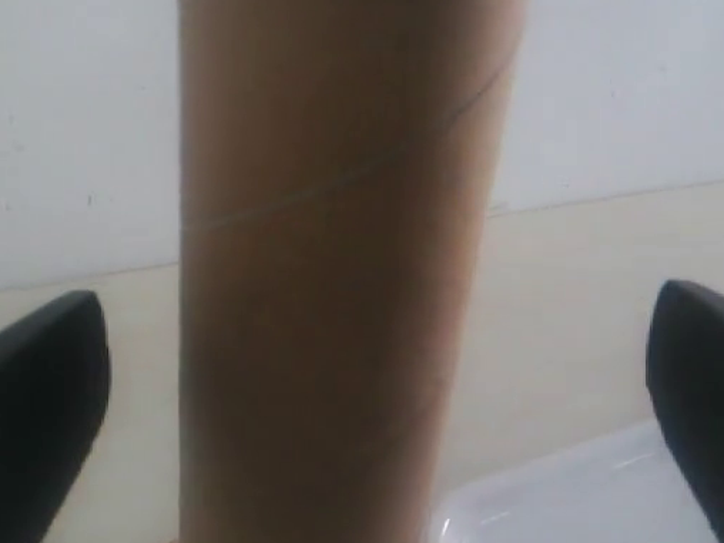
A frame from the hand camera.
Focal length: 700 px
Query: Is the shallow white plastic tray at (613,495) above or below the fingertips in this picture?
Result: Below
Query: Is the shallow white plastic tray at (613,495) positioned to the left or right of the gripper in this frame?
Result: Right
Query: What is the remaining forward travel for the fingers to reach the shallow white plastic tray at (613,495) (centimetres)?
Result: 11.8 cm
